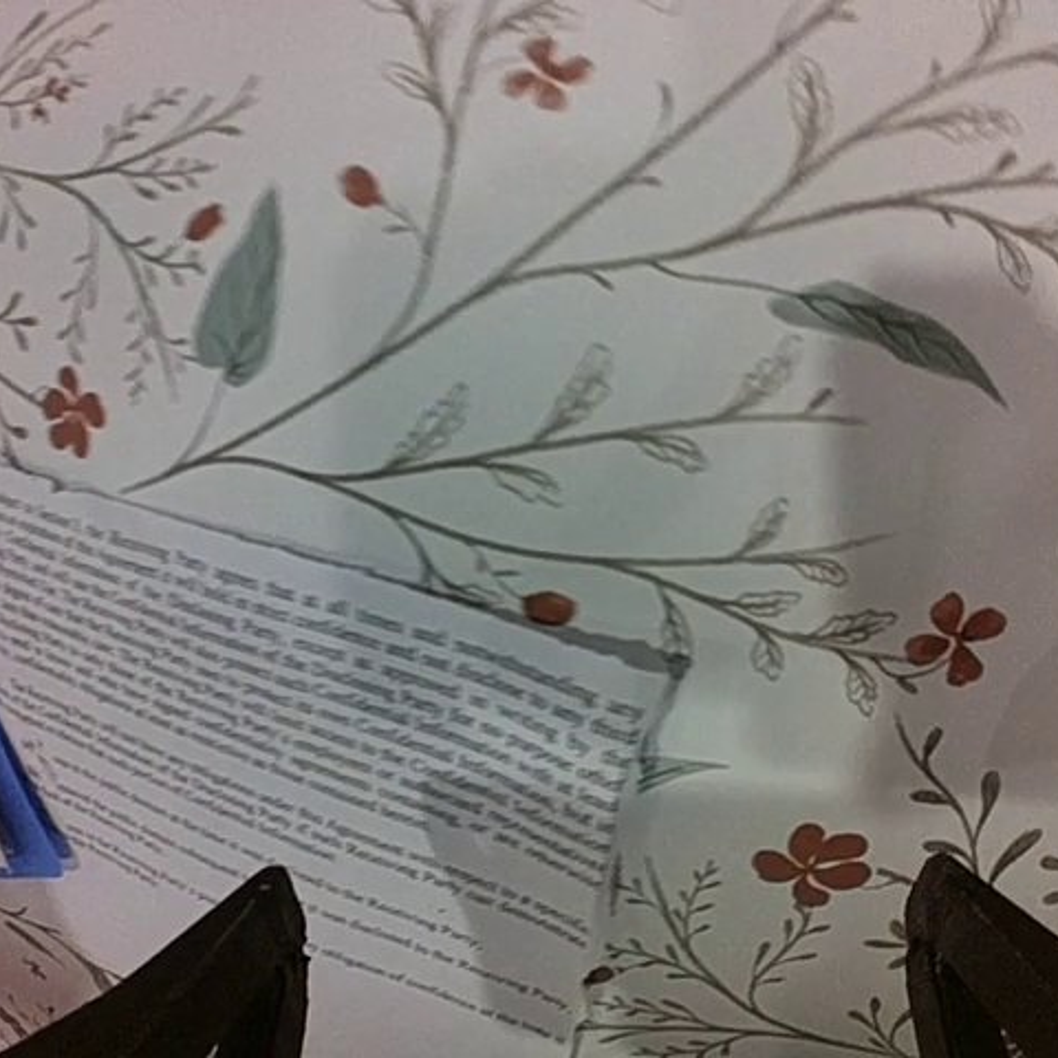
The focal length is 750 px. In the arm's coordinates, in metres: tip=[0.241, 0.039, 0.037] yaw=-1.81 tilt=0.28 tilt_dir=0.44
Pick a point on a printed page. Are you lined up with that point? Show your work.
Printed page: at (223, 704)
Where the gripper would land: (633, 808)
Offset right in the picture ≈ -0.078 m
Offset up in the picture ≈ 0.012 m
Picture right, in the arm's axes = (cos(yaw), sin(yaw)) = (cos(-1.81), sin(-1.81)) = (-0.237, -0.972)
Picture up, in the arm's axes = (-sin(yaw), cos(yaw)) = (0.972, -0.237)
Move = offset right · picture right + offset up · picture up = -0.078 · (-0.237, -0.972) + 0.012 · (0.972, -0.237) = (0.030, 0.073) m
Target = tip + move = (0.241, 0.039) + (0.030, 0.073) = (0.271, 0.112) m
Distance to move = √(0.030² + 0.073²) = 0.079 m
Lined up (within 0.02 m)? 0.079 ≥ 0.02, so no
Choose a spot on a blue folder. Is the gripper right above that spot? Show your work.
Blue folder: at (31, 843)
Where the gripper would land: (633, 808)
Offset right in the picture ≈ -0.162 m
Offset up in the picture ≈ -0.042 m
Picture right, in the arm's axes = (cos(yaw), sin(yaw)) = (cos(-1.81), sin(-1.81)) = (-0.237, -0.972)
Picture up, in the arm's axes = (-sin(yaw), cos(yaw)) = (0.972, -0.237)
Move = offset right · picture right + offset up · picture up = -0.162 · (-0.237, -0.972) + (-0.042) · (0.972, -0.237) = (-0.002, 0.167) m
Target = tip + move = (0.241, 0.039) + (-0.002, 0.167) = (0.239, 0.206) m
Distance to move = √((-0.002)² + 0.167²) = 0.167 m
Lined up (within 0.02 m)? 0.167 ≥ 0.02, so no
